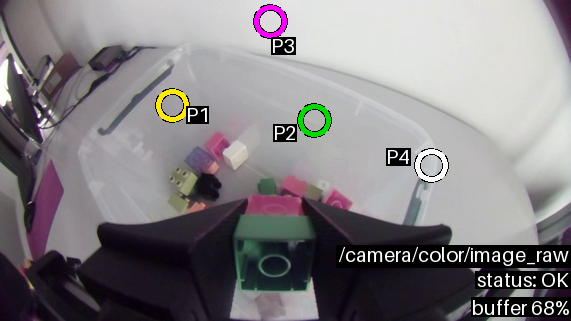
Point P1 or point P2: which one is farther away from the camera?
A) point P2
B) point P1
B
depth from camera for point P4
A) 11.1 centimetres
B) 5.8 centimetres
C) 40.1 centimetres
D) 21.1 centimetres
A
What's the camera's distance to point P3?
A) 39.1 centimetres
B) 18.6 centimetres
A
